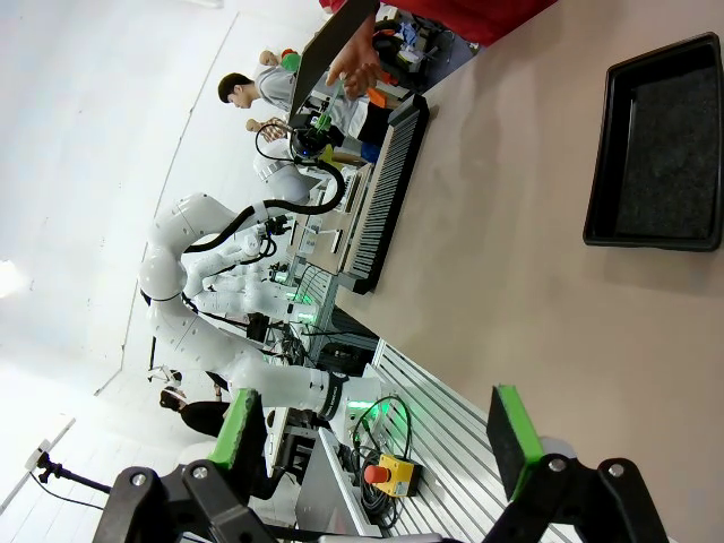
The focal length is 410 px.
Along the camera's viewing axis, the surface at (19, 196) is 3.84m out.
The image puts the surface at (425, 31) at a depth of 3.96m.
Relative to the camera, the surface at (260, 17) sits at a depth of 4.29m.
The surface at (57, 337) appears at a camera distance of 4.34m.
Between the surface at (398, 236) and the surface at (656, 160), the object deeper in the scene is the surface at (398, 236).
The distance from the surface at (260, 17) to the surface at (57, 337) is 4.98m.
